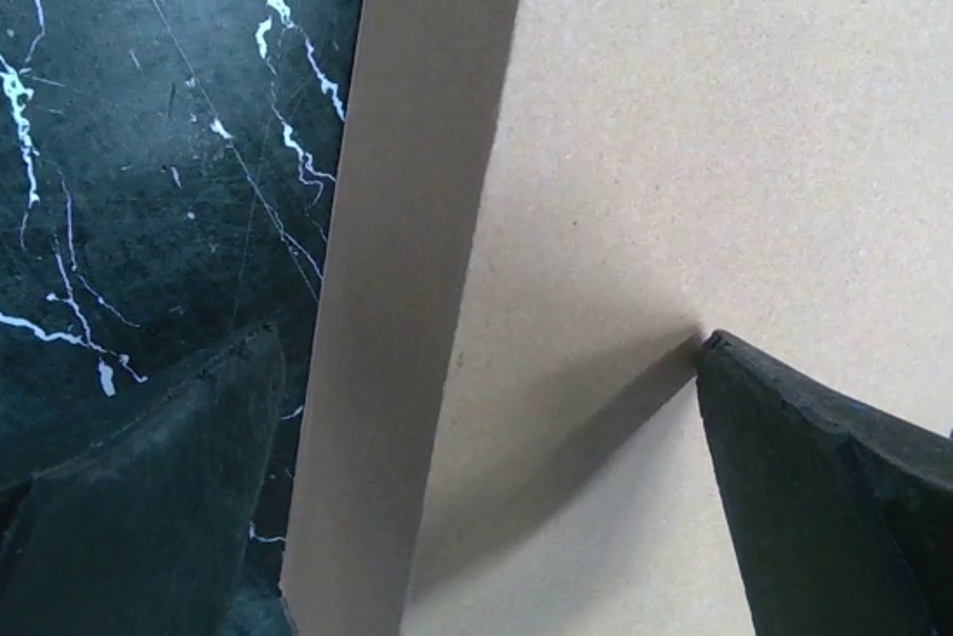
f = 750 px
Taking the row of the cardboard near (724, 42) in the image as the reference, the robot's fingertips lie below it.
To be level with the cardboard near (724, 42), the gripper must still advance 3 centimetres.
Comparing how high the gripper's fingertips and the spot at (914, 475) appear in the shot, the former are higher.
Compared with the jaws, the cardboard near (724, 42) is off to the right.
